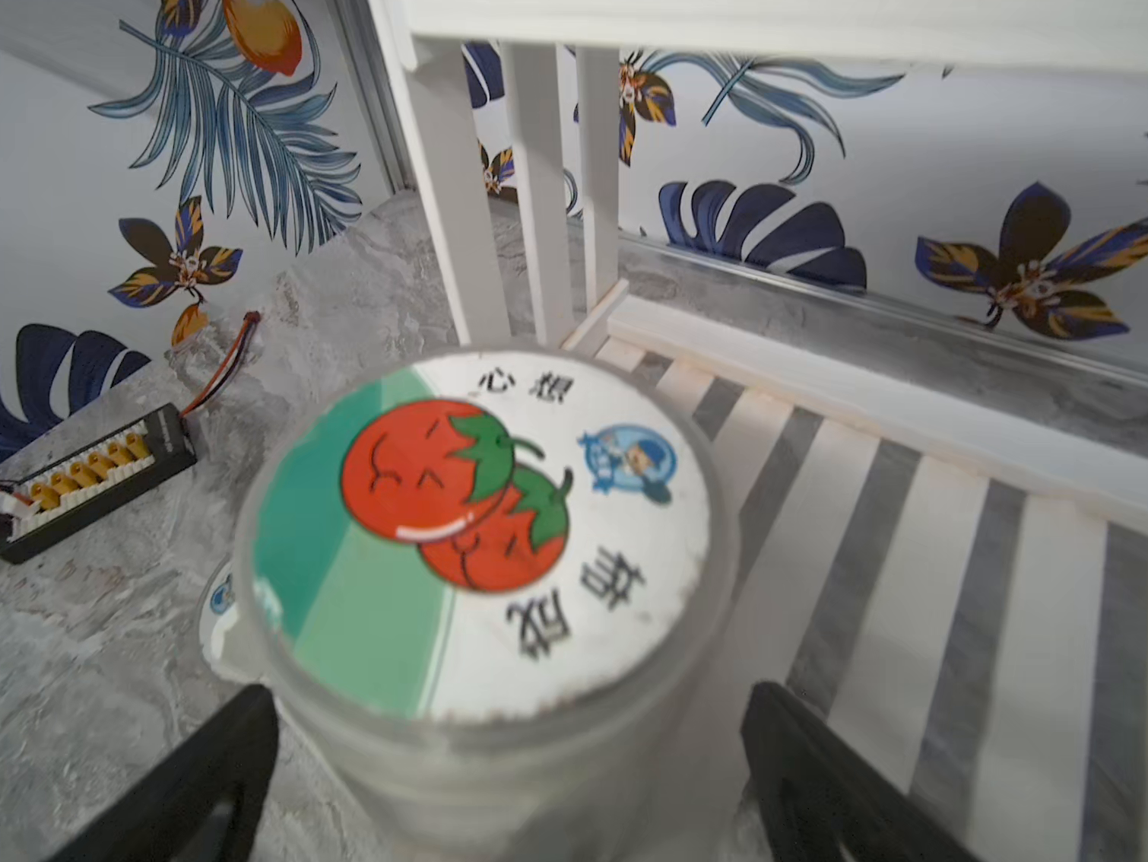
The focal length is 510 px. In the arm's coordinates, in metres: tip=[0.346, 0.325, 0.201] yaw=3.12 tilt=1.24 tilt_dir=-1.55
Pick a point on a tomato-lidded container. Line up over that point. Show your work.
Tomato-lidded container: at (486, 536)
Spot straight below the gripper: (519, 715)
Gap right in the image ≈ 0.000 m
Gap up in the image ≈ 0.012 m
Image right, in the arm's axes = (cos(yaw), sin(yaw)) = (cos(3.12), sin(3.12)) = (-1.000, 0.022)
Image up, in the arm's axes = (-sin(yaw), cos(yaw)) = (-0.022, -1.000)
Move = gap right * image right + gap up * image up = 0.000 * (-1.000, 0.022) + 0.012 * (-0.022, -1.000) = (0.000, -0.012) m
Goal = tip + move = (0.346, 0.325) + (0.000, -0.012) = (0.346, 0.313) m
Distance to move = sqrt(0.000^2 + (-0.012)^2) = 0.012 m
Lined up before the move (within 0.02 m)? 0.012 < 0.02, so yes
